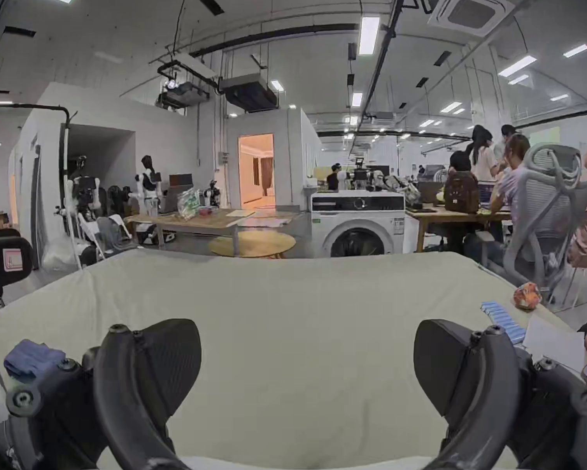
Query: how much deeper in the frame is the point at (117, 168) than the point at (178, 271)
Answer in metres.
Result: 3.09 m
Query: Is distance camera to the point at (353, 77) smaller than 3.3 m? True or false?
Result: False
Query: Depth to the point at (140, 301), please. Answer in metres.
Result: 0.64 m
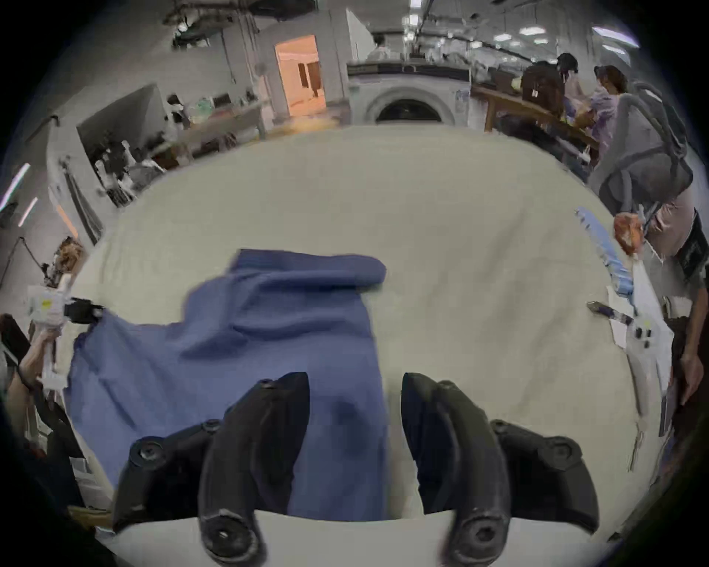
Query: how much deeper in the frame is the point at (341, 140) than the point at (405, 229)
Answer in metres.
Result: 0.28 m
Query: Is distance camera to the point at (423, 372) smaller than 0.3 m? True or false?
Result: True
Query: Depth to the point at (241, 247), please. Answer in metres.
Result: 0.25 m
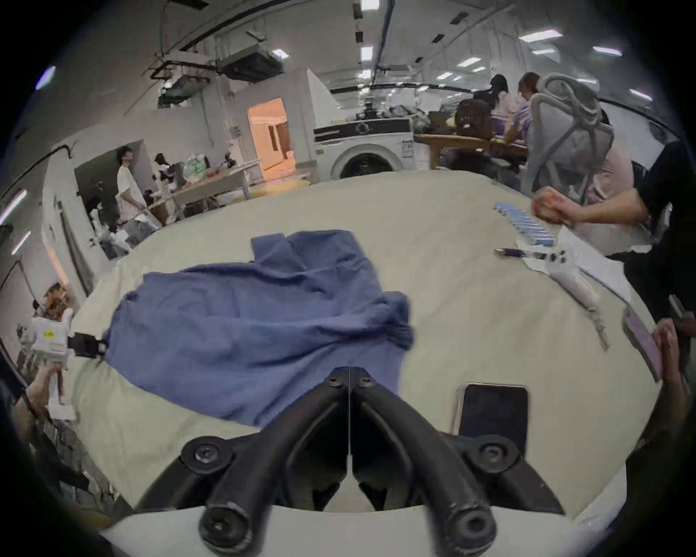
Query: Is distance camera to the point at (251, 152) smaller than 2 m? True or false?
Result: False
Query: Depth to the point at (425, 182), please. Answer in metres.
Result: 0.67 m
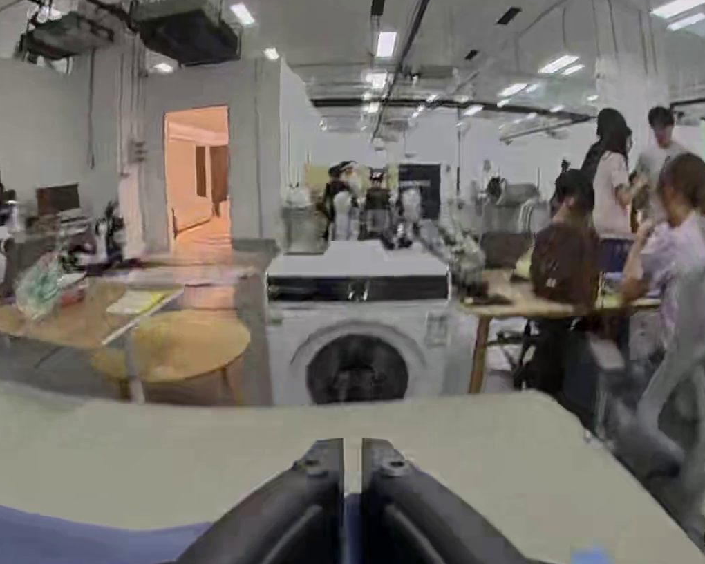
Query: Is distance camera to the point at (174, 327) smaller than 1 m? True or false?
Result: False
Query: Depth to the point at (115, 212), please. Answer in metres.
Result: 3.30 m
